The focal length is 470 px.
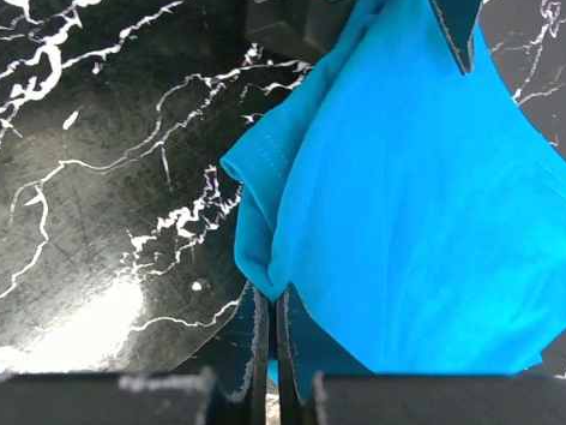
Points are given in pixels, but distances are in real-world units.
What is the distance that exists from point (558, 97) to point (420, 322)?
0.171 m

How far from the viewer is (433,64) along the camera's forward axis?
24.2 centimetres

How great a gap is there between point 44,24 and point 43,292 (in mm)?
128

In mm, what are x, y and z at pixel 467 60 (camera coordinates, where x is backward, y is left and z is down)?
(-220, -85, -70)

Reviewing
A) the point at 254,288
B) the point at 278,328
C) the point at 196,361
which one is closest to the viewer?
the point at 196,361

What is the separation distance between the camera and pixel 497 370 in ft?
0.860

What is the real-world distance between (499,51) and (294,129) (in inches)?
6.38

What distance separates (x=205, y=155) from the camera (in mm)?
244

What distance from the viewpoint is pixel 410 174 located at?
237 millimetres

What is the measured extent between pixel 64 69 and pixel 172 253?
0.104 m

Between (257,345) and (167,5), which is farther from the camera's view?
(167,5)

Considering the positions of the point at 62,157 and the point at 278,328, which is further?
the point at 62,157

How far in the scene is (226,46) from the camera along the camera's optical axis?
0.245 meters

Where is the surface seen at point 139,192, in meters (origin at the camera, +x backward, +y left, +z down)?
(-0.236, 0.072, -0.010)

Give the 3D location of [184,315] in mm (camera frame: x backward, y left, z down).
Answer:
(-242, 52, 53)

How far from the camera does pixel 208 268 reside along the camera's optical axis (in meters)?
0.245

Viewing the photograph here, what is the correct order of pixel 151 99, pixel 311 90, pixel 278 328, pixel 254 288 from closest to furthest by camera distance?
pixel 278 328 < pixel 254 288 < pixel 311 90 < pixel 151 99

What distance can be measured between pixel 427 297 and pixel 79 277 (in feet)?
0.581

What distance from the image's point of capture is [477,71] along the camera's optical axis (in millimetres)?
254

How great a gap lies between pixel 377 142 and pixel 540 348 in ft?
0.533

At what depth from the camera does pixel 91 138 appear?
0.755 feet

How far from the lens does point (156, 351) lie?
0.784 ft
